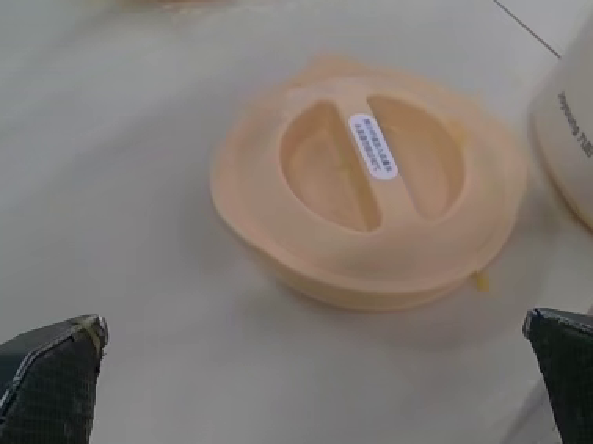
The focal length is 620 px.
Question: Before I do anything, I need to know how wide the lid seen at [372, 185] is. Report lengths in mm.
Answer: 128 millimeters

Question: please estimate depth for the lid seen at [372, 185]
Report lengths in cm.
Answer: 26.3 centimeters

